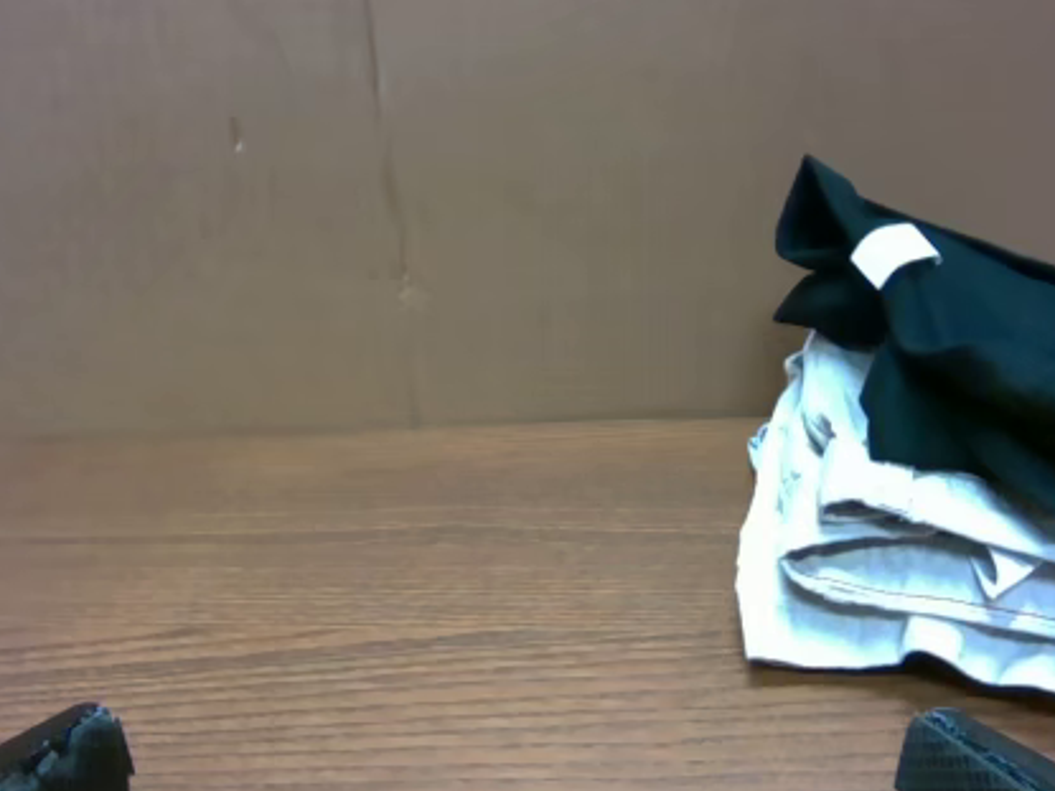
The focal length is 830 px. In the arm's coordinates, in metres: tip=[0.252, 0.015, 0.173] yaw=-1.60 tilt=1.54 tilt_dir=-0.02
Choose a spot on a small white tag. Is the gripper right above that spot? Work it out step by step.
Small white tag: pixel (888, 255)
Spot straight below the gripper: below the image
Gap right in the image ≈ 0.163 m
Gap up in the image ≈ 0.297 m
Image right, in the arm's axes = (cos(yaw), sin(yaw)) = (cos(-1.60), sin(-1.60)) = (-0.029, -1.000)
Image up, in the arm's axes = (-sin(yaw), cos(yaw)) = (1.000, -0.029)
Move = gap right × image right + gap up × image up = 0.163 × (-0.029, -1.000) + 0.297 × (1.000, -0.029) = (0.292, -0.172) m
Target = tip + move = (0.252, 0.015) + (0.292, -0.172) = (0.544, -0.157) m
Distance to move = √(0.292² + (-0.172)²) = 0.339 m
Lined up (within 0.02 m)? 0.339 ≥ 0.02, so no
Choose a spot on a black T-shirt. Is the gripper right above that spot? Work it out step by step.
Black T-shirt: pixel (1028, 364)
Spot straight below the gripper: below the image
Gap right in the image ≈ 0.186 m
Gap up in the image ≈ 0.217 m
Image right, in the arm's axes = (cos(yaw), sin(yaw)) = (cos(-1.60), sin(-1.60)) = (-0.029, -1.000)
Image up, in the arm's axes = (-sin(yaw), cos(yaw)) = (1.000, -0.029)
Move = gap right × image right + gap up × image up = 0.186 × (-0.029, -1.000) + 0.217 × (1.000, -0.029) = (0.212, -0.192) m
Target = tip + move = (0.252, 0.015) + (0.212, -0.192) = (0.464, -0.177) m
Distance to move = √(0.212² + (-0.192)²) = 0.286 m
Lined up (within 0.02 m)? 0.286 ≥ 0.02, so no
